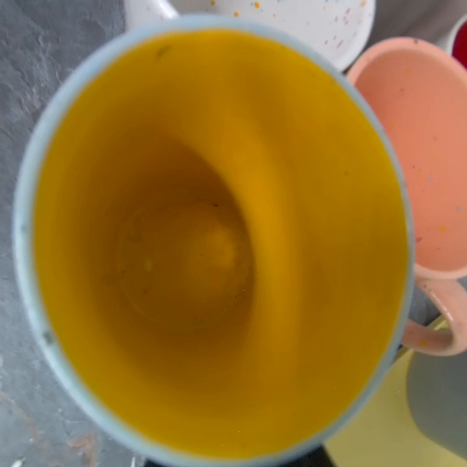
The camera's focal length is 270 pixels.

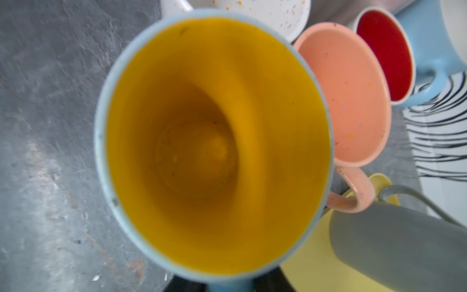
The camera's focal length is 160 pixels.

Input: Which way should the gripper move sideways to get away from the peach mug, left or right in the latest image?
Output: Left.
